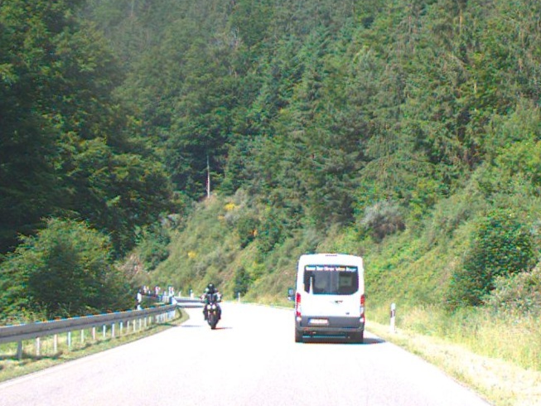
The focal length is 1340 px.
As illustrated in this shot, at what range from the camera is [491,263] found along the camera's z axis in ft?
169

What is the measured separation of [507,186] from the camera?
65535 millimetres

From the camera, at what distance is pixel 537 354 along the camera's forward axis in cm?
2770

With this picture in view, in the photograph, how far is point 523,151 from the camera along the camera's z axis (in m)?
69.1

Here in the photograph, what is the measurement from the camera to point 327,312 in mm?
37319

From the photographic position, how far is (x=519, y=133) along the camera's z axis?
74836mm
